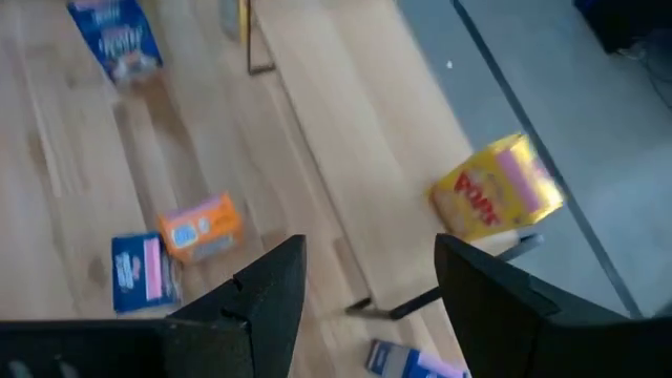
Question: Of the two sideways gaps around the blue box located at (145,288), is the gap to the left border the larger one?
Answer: no

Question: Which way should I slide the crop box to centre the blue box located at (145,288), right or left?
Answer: left

